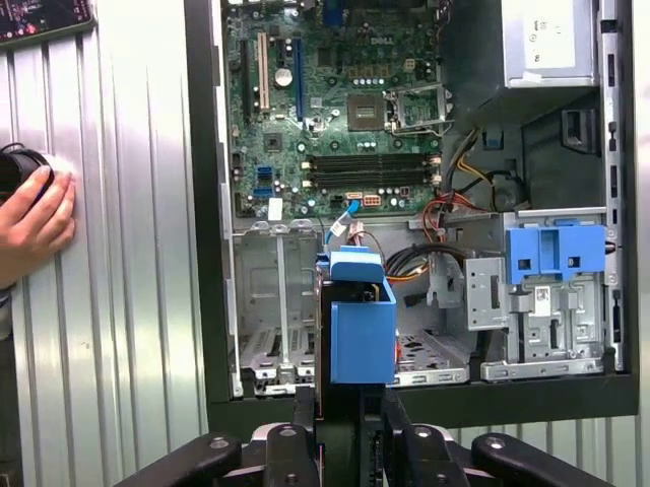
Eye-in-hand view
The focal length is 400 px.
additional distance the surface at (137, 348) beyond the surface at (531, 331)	143 mm
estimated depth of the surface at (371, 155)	464 mm
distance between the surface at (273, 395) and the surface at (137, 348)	242 mm
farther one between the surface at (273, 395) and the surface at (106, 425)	The surface at (106, 425)
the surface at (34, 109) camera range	468 mm
